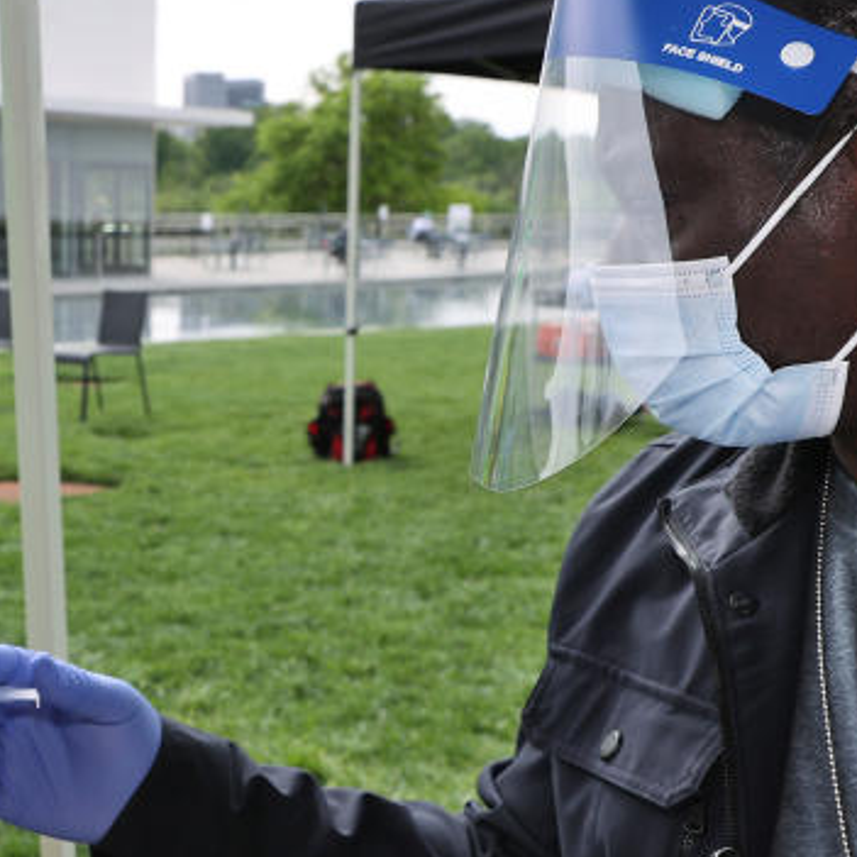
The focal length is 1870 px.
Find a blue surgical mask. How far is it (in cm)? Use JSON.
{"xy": [711, 347], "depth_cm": 81.2}
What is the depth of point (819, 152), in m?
0.778
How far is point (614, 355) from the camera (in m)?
0.820
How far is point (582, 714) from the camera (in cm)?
88.6
